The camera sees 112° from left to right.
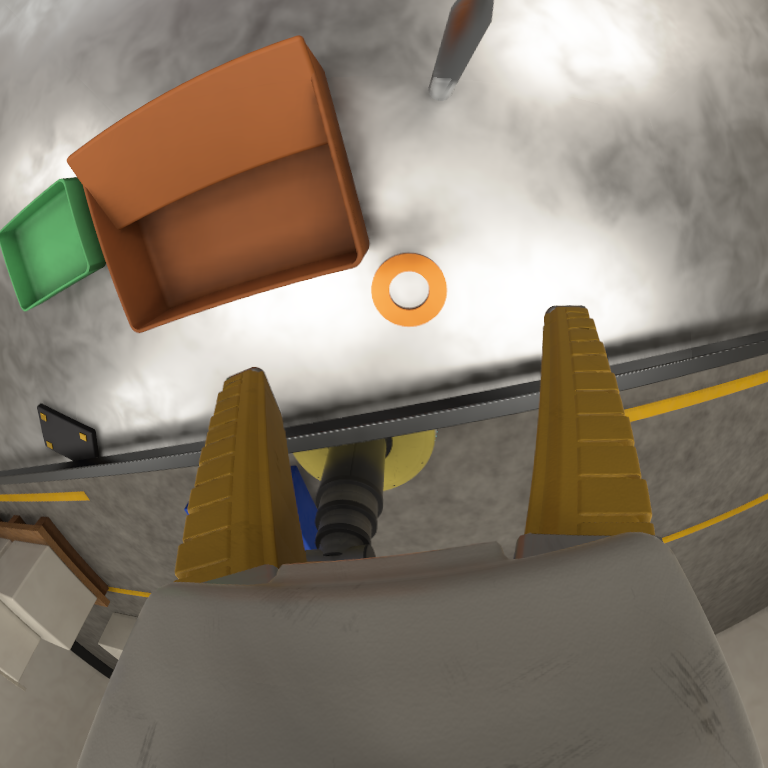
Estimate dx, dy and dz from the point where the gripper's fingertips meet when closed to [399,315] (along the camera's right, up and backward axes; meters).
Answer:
(0.005, 0.054, -0.185)

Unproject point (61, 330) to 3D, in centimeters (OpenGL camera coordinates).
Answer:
(-41.0, 6.8, -37.8)

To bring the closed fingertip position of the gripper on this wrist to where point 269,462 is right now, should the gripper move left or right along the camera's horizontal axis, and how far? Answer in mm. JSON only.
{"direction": "left", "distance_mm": 41}

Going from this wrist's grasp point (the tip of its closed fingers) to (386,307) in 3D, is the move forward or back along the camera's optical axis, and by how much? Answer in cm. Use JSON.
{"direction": "forward", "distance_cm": 18.2}

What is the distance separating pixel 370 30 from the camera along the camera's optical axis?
238 mm

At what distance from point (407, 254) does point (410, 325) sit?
66 millimetres

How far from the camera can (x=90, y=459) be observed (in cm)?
43.6

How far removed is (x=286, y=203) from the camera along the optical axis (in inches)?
12.26

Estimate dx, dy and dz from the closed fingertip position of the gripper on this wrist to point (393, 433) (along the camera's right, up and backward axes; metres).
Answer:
(0.000, -0.055, -0.198)

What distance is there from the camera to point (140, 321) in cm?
31.0

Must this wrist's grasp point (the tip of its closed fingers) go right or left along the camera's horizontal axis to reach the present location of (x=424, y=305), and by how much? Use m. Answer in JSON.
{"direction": "right", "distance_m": 0.027}

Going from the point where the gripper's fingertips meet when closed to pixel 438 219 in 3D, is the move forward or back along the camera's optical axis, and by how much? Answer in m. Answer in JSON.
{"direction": "forward", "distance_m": 0.150}

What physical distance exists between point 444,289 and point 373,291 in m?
0.063

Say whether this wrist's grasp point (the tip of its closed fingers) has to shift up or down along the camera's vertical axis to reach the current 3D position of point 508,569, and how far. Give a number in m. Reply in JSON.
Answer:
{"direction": "down", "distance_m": 0.032}

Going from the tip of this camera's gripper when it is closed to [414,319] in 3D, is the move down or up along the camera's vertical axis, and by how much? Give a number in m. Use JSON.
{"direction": "up", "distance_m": 0.050}

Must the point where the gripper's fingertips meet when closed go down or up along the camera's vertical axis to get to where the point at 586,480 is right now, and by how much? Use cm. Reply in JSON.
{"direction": "down", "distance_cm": 2.7}

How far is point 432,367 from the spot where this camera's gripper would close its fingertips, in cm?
22.0

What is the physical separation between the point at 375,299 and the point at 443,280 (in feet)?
0.207

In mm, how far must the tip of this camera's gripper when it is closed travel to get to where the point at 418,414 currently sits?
193

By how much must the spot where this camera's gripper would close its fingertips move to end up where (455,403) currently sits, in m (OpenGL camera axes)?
(0.057, -0.026, -0.189)
